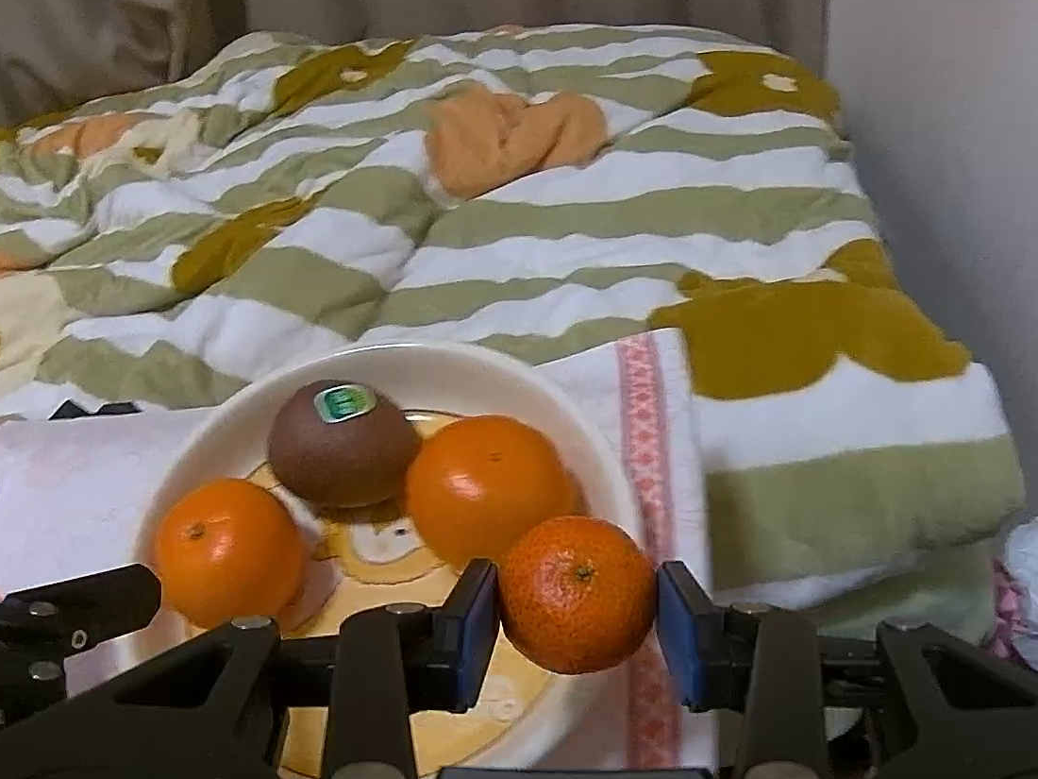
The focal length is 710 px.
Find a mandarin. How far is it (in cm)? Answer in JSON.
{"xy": [577, 595], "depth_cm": 12.6}
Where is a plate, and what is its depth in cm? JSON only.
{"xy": [224, 420], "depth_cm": 28.0}
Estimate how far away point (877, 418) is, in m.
0.41
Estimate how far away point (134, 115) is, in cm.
94.3
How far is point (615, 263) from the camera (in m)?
0.65
